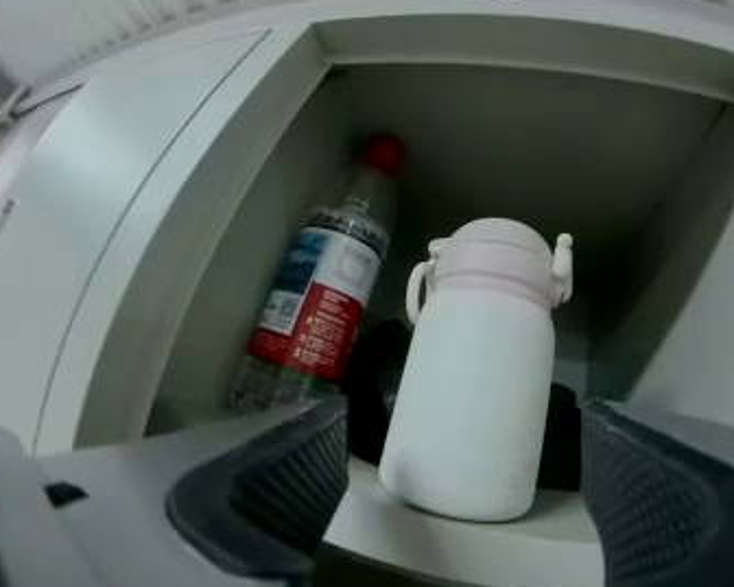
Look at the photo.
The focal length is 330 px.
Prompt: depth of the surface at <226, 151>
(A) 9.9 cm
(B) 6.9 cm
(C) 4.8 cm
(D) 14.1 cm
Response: D

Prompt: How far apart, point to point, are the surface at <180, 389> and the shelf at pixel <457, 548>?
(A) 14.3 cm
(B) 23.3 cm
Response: A

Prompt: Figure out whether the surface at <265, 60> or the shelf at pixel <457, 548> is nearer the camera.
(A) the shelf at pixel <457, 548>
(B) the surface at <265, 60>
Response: A

